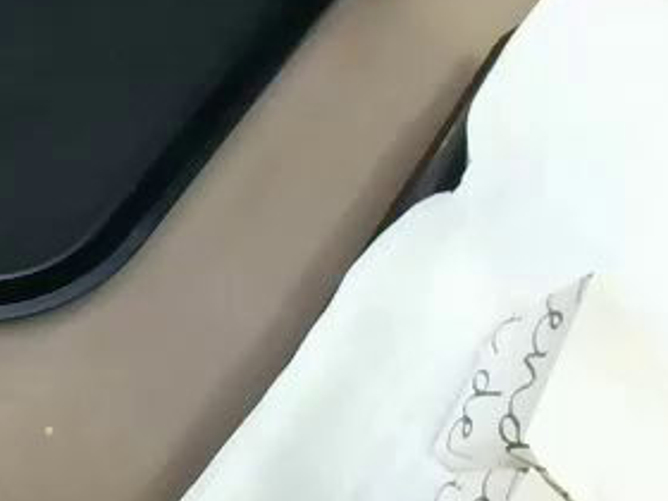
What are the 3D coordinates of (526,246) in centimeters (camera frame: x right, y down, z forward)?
(5.7, -0.2, 25.3)

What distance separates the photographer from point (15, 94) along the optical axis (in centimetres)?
25.1

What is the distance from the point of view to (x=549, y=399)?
21.5cm

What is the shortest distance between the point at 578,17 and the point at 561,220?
70mm

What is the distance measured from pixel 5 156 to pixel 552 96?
16.9cm

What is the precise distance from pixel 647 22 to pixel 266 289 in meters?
0.16

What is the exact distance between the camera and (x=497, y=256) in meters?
0.25

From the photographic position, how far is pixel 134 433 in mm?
237

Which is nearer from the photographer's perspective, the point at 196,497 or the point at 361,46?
the point at 196,497

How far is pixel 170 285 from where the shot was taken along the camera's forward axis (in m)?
0.25

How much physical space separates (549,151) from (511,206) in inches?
0.93

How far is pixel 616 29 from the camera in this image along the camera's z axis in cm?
27.5

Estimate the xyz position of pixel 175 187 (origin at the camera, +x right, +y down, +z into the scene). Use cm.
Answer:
(-4.7, -1.9, 25.6)

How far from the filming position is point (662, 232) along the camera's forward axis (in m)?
0.27

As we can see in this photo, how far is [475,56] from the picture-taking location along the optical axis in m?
0.30

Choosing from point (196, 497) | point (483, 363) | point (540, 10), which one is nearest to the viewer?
point (196, 497)

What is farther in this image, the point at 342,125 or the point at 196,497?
the point at 342,125

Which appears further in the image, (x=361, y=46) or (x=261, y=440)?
(x=361, y=46)

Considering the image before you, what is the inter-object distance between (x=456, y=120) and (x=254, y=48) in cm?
6.9

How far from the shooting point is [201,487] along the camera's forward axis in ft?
0.67

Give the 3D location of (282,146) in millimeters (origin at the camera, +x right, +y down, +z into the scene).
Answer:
(-16, -33, 270)

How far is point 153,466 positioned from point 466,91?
0.16m

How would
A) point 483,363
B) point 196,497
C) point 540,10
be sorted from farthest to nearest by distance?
point 540,10
point 483,363
point 196,497
